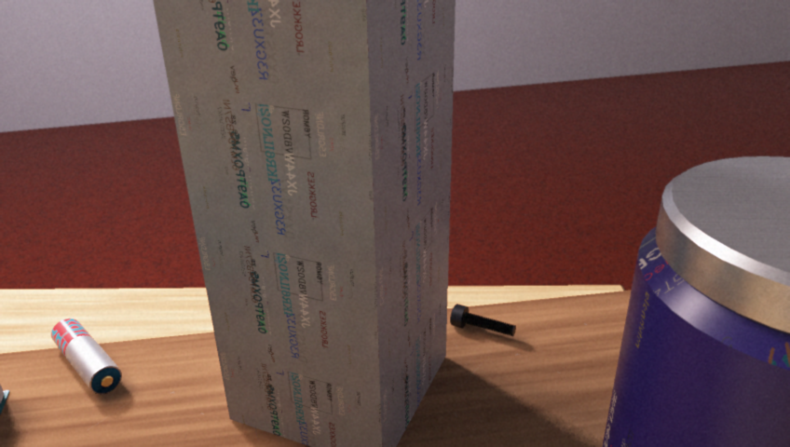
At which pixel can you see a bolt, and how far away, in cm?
(478, 320), 32.0 cm

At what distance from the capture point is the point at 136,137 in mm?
3119

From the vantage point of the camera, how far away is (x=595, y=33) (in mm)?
3777

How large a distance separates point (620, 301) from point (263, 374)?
7.77 inches

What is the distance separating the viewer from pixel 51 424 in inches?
10.72

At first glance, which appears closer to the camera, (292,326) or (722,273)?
(722,273)

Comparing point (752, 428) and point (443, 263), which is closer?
point (752, 428)

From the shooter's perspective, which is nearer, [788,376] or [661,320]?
[788,376]

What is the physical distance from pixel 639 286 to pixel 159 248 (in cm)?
215.8

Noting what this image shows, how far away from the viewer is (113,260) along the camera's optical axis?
209.2 centimetres

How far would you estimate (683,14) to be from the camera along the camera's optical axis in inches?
152.13

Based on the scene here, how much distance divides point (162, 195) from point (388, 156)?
250.4cm

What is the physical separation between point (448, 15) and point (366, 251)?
0.296 feet

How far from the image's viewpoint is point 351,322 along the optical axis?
21.9 cm

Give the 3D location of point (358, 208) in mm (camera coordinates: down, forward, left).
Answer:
(-5, 197, 11)

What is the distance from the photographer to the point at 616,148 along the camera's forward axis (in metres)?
2.89

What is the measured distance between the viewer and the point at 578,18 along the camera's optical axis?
3.71 metres

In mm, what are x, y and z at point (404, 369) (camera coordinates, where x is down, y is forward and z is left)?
(57, 250, -4)
